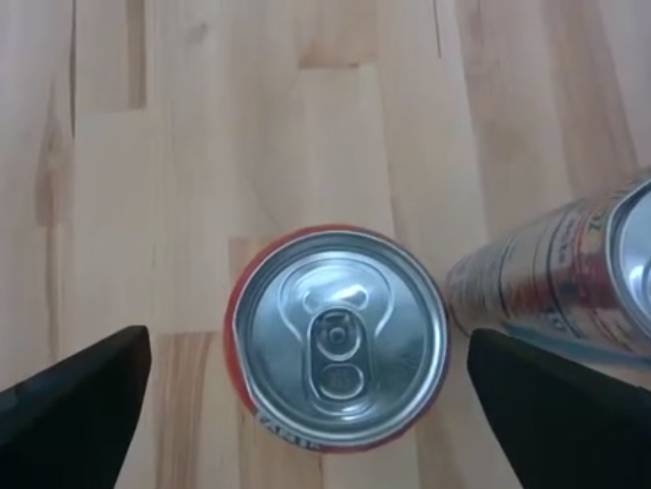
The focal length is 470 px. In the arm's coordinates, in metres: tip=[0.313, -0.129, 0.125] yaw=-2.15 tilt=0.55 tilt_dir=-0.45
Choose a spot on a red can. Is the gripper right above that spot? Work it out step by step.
Red can: pixel (337, 337)
Spot straight below the gripper: (311, 348)
Offset right in the picture ≈ 0.006 m
Offset up in the picture ≈ 0.003 m
Picture right, in the arm's axes = (cos(yaw), sin(yaw)) = (cos(-2.15), sin(-2.15)) = (-0.547, -0.837)
Picture up, in the arm's axes = (-sin(yaw), cos(yaw)) = (0.837, -0.547)
Move = offset right × picture right + offset up × picture up = 0.006 × (-0.547, -0.837) + 0.003 × (0.837, -0.547) = (-0.001, -0.007) m
New position = tip + move = (0.313, -0.129) + (-0.001, -0.007) = (0.312, -0.136) m
Length of the move = √((-0.001)² + (-0.007)²) = 0.007 m
Lined up (within 0.02 m)? 0.007 < 0.02, so yes
